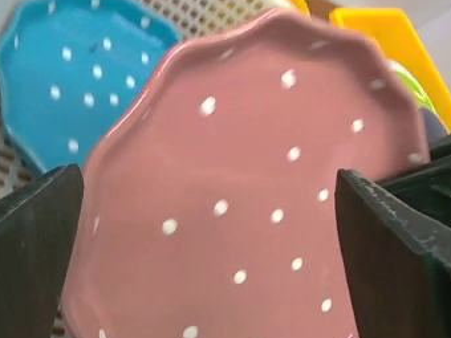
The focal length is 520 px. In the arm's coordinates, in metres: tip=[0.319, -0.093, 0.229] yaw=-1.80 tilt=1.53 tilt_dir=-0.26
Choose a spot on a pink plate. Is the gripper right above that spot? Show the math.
Pink plate: at (204, 298)
Spot straight below the gripper: (89, 255)
Offset right in the picture ≈ 0.058 m
Offset up in the picture ≈ -0.002 m
Picture right, in the arm's axes = (cos(yaw), sin(yaw)) = (cos(-1.80), sin(-1.80)) = (-0.227, -0.974)
Picture up, in the arm's axes = (-sin(yaw), cos(yaw)) = (0.974, -0.227)
Move = offset right · picture right + offset up · picture up = 0.058 · (-0.227, -0.974) + (-0.002) · (0.974, -0.227) = (-0.015, -0.056) m
New position = tip + move = (0.319, -0.093) + (-0.015, -0.056) = (0.304, -0.149) m
Distance to move = √((-0.015)² + (-0.056)²) = 0.058 m
Lined up (within 0.02 m)? 0.058 ≥ 0.02, so no
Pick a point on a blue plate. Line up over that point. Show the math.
Blue plate: at (77, 52)
Spot straight below the gripper: (89, 255)
Offset right in the picture ≈ 0.015 m (measured in the arm's xy plane; from this camera angle, the point appears left of the landing spot)
Offset up in the picture ≈ 0.203 m
Picture right, in the arm's axes = (cos(yaw), sin(yaw)) = (cos(-1.80), sin(-1.80)) = (-0.227, -0.974)
Picture up, in the arm's axes = (-sin(yaw), cos(yaw)) = (0.974, -0.227)
Move = offset right · picture right + offset up · picture up = 0.015 · (-0.227, -0.974) + 0.203 · (0.974, -0.227) = (0.194, -0.061) m
New position = tip + move = (0.319, -0.093) + (0.194, -0.061) = (0.513, -0.154) m
Distance to move = √(0.194² + (-0.061)²) = 0.203 m
Lined up before moving (within 0.02 m)? 0.203 ≥ 0.02, so no
